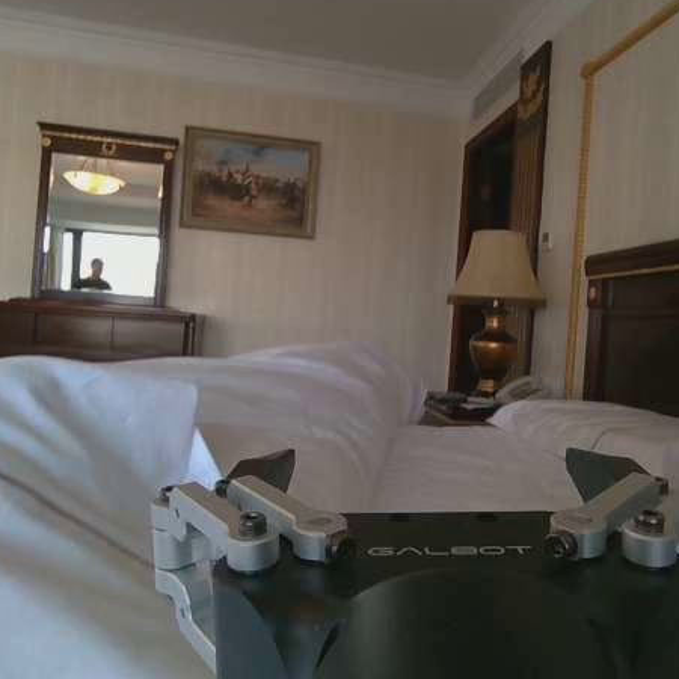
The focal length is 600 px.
the gilt-framed painting at (248, 181) span across	0.8 metres
viewer distance to the gilt-framed painting at (248, 181)	3.5 metres
